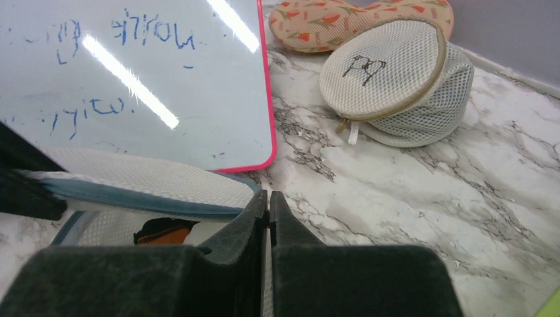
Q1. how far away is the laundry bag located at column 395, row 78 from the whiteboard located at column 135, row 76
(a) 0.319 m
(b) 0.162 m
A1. a

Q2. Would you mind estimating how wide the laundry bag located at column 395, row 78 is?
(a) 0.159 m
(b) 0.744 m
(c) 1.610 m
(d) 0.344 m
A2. a

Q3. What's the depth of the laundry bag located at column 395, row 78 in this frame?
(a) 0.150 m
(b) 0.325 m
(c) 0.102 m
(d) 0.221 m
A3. b

